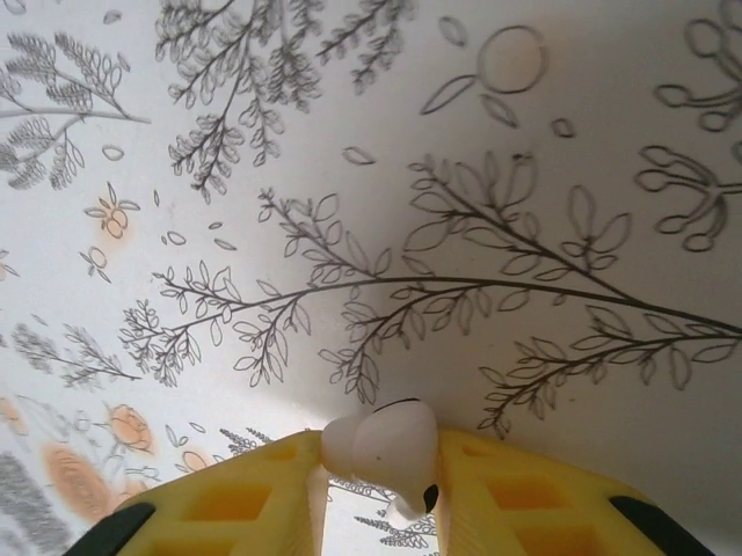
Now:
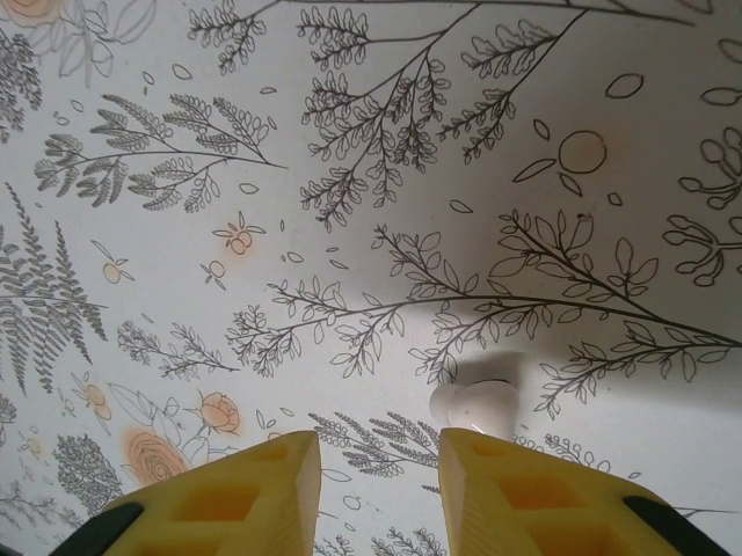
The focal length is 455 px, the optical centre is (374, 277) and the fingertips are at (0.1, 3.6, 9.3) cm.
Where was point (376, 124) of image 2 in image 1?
[241, 50]
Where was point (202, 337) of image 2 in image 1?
[97, 340]
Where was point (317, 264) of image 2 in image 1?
[201, 246]
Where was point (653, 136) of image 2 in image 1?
[612, 24]
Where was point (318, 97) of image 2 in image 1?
[169, 21]
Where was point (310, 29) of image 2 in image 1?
out of view
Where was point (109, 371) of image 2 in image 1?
[15, 381]
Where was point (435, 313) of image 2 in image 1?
[343, 303]
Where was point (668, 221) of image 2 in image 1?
[642, 156]
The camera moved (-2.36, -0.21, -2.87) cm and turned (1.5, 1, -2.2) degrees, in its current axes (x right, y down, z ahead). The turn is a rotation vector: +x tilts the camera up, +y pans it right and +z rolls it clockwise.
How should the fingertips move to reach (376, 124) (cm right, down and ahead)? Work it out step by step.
Match in image 1: (241, 50)
Lens distortion: small
Without the rotation = (241, 50) rotated by (-1.5, -1, 2.2) degrees = (243, 59)
Shift in x = 243 - 376 = -133 px
Pixels from centre = 243 - 374 = -131 px
Depth = (focal length × move right - pixels from centre × move ahead) / shift = (455 × (-2.36) - (-131) × (-2.87)) / (-133) = (-1073.8 - 375.97) / (-133) = -1449.77 / (-133) = 10.9 cm
Right of the camera = (x - centre x) × depth / focal length = (376 - 374) × 10.9 / 455 = 0.0 cm
Down from the camera = (y - centre y) × depth / focal length = (124 - 277) × 10.9 / 455 = -3.7 cm
From the fingertips = (right, down, depth) - fingertips = (0.0, -3.7, 10.9) - (0.1, 3.6, 9.3) = (-0.1, -7.3, 1.6) cm
Between the fingers? no
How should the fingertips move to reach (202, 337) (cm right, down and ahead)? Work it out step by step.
Match in image 1: (97, 340)
Lens distortion: small
Without the rotation = (97, 340) rotated by (-1.5, -1, 2.2) degrees = (82, 342)
Shift in x = 82 - 202 = -120 px
Pixels from centre = 82 - 374 = -292 px
Depth = (focal length × move right - pixels from centre × move ahead) / shift = (455 × (-2.36) - (-292) × (-2.87)) / (-120) = (-1073.8 - 838.04) / (-120) = -1911.84 / (-120) = 15.9 cm
Right of the camera = (x - centre x) × depth / focal length = (202 - 374) × 15.9 / 455 = -6.0 cm
Down from the camera = (y - centre y) × depth / focal length = (337 - 277) × 15.9 / 455 = 2.1 cm
From the fingertips = (right, down, depth) - fingertips = (-6.0, 2.1, 15.9) - (0.1, 3.6, 9.3) = (-6.1, -1.5, 6.6) cm
Between the fingers? no
